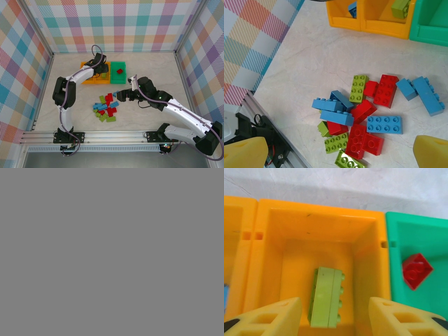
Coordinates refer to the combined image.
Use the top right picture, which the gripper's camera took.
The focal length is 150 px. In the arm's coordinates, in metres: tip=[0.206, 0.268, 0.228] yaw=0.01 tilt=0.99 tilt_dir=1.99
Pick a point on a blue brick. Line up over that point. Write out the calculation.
Blue brick: at (352, 7)
Where the gripper would land: (404, 148)
Offset right in the image ≈ -0.059 m
Offset up in the image ≈ 0.360 m
Image right, in the arm's axes = (cos(yaw), sin(yaw)) = (cos(0.01), sin(0.01)) = (1.000, 0.010)
Image up, in the arm's axes = (-sin(yaw), cos(yaw)) = (-0.010, 1.000)
Move = offset right · image right + offset up · image up = -0.059 · (1.000, 0.010) + 0.360 · (-0.010, 1.000) = (-0.063, 0.359) m
New position = tip + move = (0.206, 0.268) + (-0.063, 0.359) = (0.143, 0.627) m
Length of the move = √((-0.063)² + 0.359²) = 0.364 m
Lined up before the move (within 0.02 m)? 0.364 ≥ 0.02, so no
